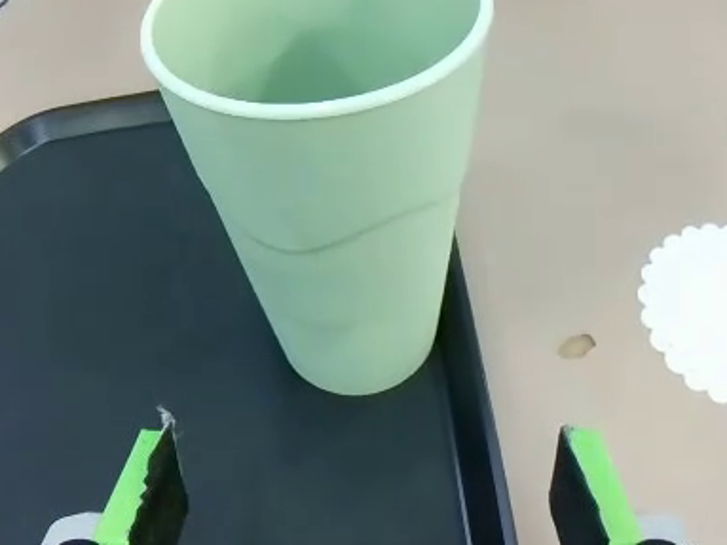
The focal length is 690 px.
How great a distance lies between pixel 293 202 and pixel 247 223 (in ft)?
0.072

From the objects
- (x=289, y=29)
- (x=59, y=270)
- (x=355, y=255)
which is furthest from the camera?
(x=59, y=270)

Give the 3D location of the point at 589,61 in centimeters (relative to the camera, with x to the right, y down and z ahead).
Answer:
(13.5, -12.5, 38.3)

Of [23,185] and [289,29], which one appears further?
[23,185]

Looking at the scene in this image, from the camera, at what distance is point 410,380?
27.1 centimetres

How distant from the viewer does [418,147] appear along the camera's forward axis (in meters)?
0.152

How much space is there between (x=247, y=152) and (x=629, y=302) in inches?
8.12

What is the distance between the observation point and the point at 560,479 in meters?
0.133

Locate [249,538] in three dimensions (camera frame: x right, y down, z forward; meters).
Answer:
(-0.042, 0.098, 0.239)

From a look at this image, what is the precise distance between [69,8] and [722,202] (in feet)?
1.515

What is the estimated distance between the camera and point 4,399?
27.7 cm

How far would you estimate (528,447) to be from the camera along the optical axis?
0.255 meters

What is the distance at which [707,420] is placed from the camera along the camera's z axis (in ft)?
0.833

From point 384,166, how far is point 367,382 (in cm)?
12.4

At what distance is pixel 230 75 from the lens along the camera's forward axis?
0.199 meters

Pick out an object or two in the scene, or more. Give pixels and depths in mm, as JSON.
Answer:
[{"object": "cup", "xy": [325, 145], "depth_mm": 140}, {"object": "tray", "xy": [14, 411], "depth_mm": 273}]

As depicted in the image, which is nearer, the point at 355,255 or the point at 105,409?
the point at 355,255

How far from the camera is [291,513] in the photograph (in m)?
0.244
